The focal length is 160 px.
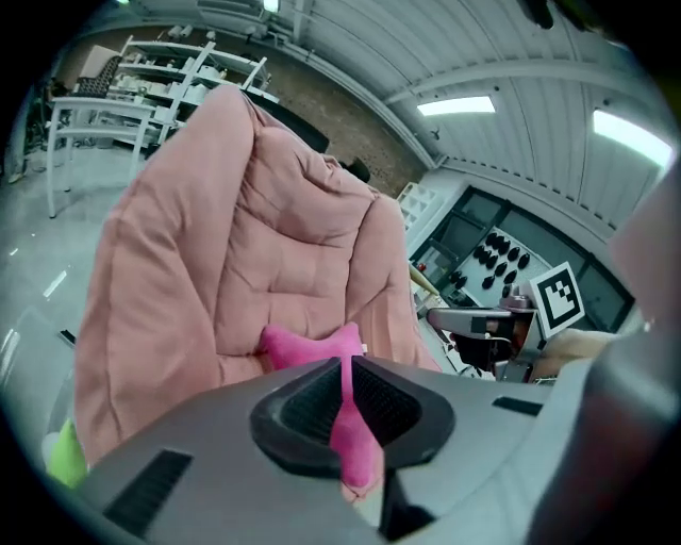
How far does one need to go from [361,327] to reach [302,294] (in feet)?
0.62

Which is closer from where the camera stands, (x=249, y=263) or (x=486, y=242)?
(x=249, y=263)

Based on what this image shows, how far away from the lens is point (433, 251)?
3.17 m

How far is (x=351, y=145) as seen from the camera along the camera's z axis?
2643mm

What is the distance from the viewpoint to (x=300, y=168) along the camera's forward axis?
0.30 m

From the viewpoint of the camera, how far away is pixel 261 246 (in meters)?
0.31

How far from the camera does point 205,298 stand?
215 millimetres

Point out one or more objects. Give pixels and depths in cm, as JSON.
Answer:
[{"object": "pillow", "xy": [303, 346], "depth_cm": 31.7}]

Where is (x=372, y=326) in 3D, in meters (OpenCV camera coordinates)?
(0.079, 0.138, 0.432)

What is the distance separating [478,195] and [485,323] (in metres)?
3.88

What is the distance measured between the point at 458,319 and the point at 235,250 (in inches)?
14.57

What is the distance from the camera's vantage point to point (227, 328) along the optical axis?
25.5 cm

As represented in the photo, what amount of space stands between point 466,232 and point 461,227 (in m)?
0.17

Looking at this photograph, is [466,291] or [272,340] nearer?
[272,340]

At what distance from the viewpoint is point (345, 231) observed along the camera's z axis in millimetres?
449

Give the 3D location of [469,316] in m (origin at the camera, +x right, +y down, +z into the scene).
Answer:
(0.137, 0.044, 0.148)

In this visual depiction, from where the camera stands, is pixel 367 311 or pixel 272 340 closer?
pixel 272 340

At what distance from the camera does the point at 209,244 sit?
0.20 metres
